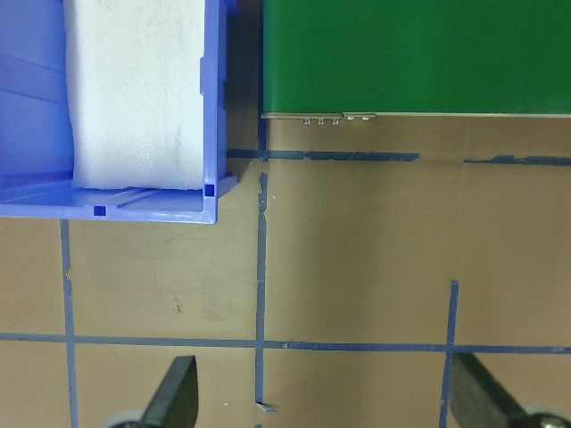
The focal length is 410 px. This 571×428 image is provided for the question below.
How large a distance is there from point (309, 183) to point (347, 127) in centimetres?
7.8

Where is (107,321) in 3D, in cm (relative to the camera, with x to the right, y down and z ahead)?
(-22.7, 13.3, 52.1)

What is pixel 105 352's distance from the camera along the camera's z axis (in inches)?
20.78

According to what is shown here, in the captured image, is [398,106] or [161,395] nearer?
[161,395]

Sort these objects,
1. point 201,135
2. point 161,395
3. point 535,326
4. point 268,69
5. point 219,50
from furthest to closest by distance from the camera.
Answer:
1. point 535,326
2. point 201,135
3. point 268,69
4. point 219,50
5. point 161,395

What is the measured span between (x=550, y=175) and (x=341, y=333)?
0.317m

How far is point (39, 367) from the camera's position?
531mm

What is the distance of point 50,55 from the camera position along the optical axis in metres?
0.421

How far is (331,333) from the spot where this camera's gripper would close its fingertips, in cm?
37.6

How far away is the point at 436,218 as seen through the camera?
19.69 inches

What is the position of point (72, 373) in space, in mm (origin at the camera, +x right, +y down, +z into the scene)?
(-277, 203, 532)

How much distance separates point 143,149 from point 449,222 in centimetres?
36.7

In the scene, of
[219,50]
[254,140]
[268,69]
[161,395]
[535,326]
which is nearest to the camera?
[161,395]

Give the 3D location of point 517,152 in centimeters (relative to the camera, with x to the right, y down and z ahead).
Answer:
(27.2, -7.4, 48.8)

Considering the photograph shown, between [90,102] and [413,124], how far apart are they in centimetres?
36.2

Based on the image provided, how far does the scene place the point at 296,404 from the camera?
0.537 metres

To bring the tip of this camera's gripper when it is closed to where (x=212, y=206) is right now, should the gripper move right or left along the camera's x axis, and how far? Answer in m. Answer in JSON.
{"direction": "left", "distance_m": 0.077}

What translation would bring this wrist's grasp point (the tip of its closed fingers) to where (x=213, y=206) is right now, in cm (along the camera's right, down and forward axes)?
(-7.6, -6.5, 19.6)

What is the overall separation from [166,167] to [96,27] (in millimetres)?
163

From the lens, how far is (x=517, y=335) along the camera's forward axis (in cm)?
52.3

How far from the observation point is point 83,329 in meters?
0.523

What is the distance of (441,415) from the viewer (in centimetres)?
54.0

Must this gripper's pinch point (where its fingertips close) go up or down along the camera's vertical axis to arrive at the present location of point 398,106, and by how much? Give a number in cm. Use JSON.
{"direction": "up", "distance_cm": 16.6}

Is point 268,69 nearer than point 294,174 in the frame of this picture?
Yes

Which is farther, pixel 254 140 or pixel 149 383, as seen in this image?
pixel 149 383

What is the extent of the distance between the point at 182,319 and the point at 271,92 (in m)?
0.300

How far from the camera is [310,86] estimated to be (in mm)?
406
